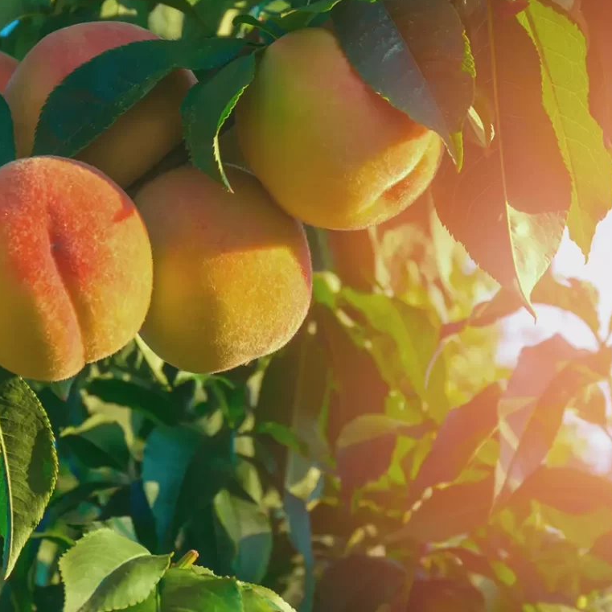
The green leaf at column 572, row 119 has a depth from the camera of 510mm.
